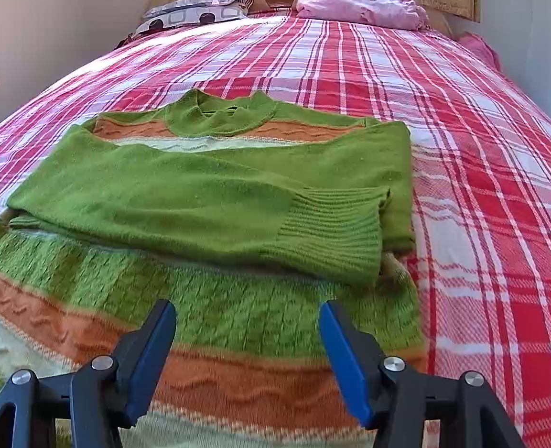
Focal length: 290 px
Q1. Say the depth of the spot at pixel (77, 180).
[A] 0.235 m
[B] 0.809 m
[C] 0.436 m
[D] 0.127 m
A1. A

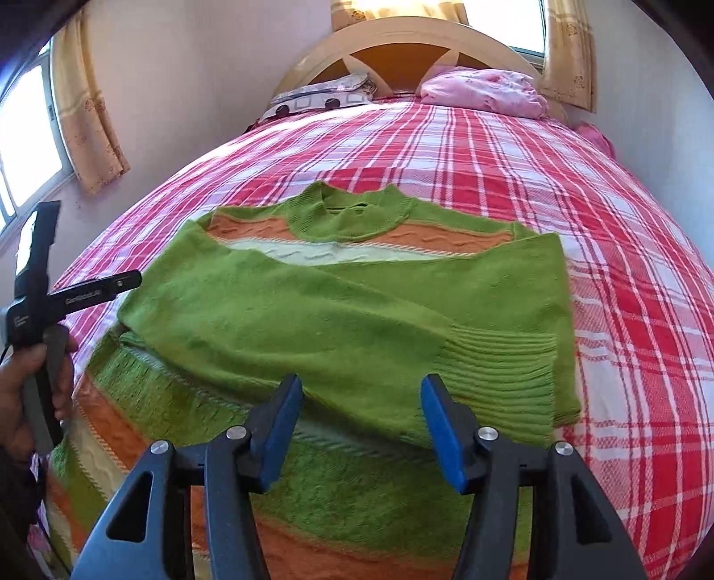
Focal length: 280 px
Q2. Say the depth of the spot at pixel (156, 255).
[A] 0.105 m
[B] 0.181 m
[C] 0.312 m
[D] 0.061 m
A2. C

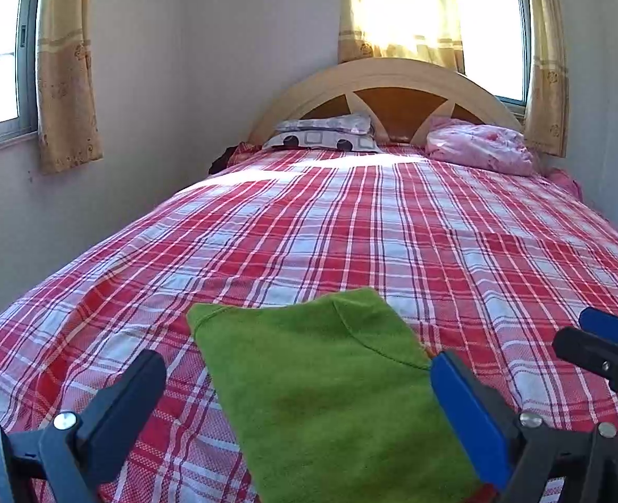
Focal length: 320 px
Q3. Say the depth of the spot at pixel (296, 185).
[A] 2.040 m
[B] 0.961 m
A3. B

